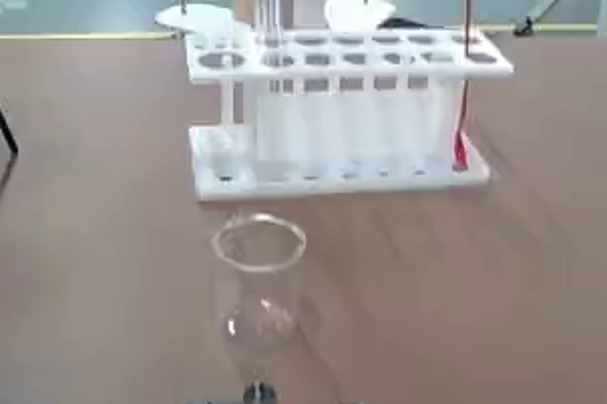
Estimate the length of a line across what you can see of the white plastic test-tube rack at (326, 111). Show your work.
Actual size ≈ 11.6 cm
Opposite edges: (347, 32), (354, 191)
Size in the image = √((354 − 347)² + (191 − 32)²) = 159 px
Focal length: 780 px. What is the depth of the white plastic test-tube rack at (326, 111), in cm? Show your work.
Distance = focal length × actual size ÷ size in the image = 780 × 11.6 ÷ 159 = 56.9 cm
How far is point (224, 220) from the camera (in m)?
0.530
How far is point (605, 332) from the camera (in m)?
0.459
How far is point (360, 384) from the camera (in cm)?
41.2
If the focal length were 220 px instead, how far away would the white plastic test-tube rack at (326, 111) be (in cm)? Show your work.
Distance = focal length × actual size ÷ size in the image = 220 × 11.6 ÷ 159 = 16.1 cm
